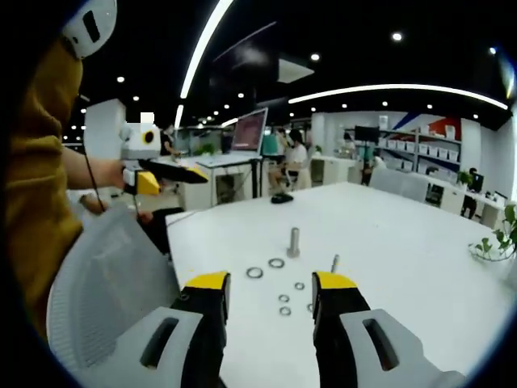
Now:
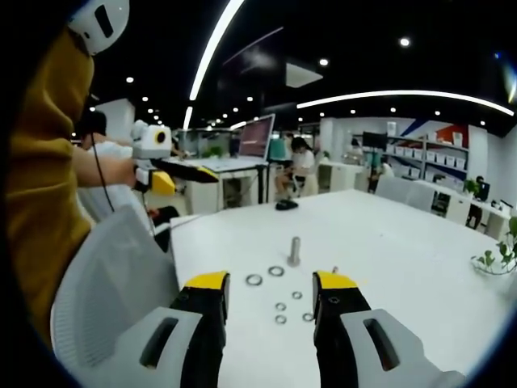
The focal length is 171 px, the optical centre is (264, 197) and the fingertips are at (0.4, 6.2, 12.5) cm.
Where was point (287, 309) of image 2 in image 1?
[291, 301]
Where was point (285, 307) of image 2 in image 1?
[288, 298]
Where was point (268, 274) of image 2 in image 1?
[268, 266]
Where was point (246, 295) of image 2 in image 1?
[247, 288]
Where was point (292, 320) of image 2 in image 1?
[296, 312]
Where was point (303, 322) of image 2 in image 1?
[307, 313]
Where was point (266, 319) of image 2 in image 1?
[269, 311]
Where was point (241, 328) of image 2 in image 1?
[242, 321]
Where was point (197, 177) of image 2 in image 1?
[186, 177]
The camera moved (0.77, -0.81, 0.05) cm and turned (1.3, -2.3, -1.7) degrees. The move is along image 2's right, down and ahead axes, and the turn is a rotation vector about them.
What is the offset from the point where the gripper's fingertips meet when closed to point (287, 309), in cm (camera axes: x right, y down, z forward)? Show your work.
Match in image 1: (291, 301)
Lens distortion: too large to triangulate
Estimated depth ≈ 24.0 cm
Right of the camera ≈ 4.0 cm
Down from the camera ≈ 18.8 cm
From the fingertips = (right, down, depth) - fingertips = (4.0, 18.8, 24.0) - (0.4, 6.2, 12.5) = (3.6, 12.6, 11.5) cm
Would closing now pinch that exact spot? no
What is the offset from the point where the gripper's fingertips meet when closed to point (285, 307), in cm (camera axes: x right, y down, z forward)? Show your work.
Match in image 1: (288, 298)
Lens distortion: too large to triangulate
Estimated depth ≈ 24.6 cm
Right of the camera ≈ 3.6 cm
Down from the camera ≈ 18.6 cm
From the fingertips = (right, down, depth) - fingertips = (3.6, 18.6, 24.6) - (0.4, 6.2, 12.5) = (3.2, 12.4, 12.1) cm
Would closing now pinch that exact spot? no
